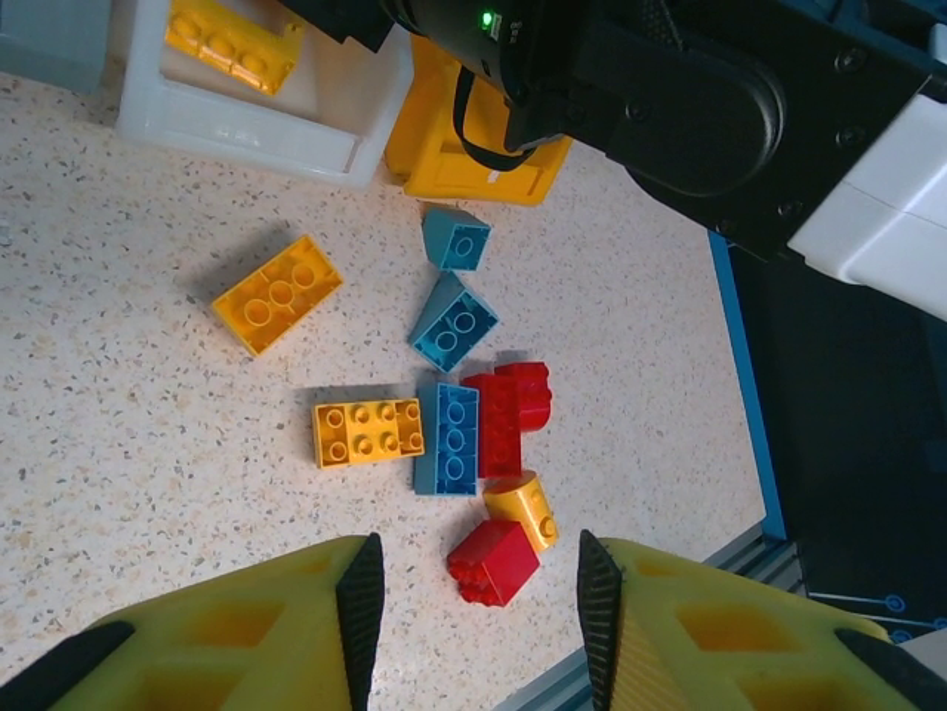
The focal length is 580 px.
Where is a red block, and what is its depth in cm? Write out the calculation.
Position in the image: (494, 562)
Edges: (461, 594), (524, 534)
Apparent span = sqrt((524 - 461)^2 + (594 - 534)^2) = 87 px
True span: about 5.1 cm
Distance from the camera = focal length * true span / apparent span = 580 * 5.1 / 87 = 34.0 cm
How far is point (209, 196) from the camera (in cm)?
28.6
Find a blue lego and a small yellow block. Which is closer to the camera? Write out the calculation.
Blue lego: pixel (446, 470), depth: about 32.7 cm
Small yellow block: pixel (357, 433), depth: about 29.7 cm
Depths: 29.7 < 32.7
Closer: small yellow block
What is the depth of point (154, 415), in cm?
25.2
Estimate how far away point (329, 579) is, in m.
0.072
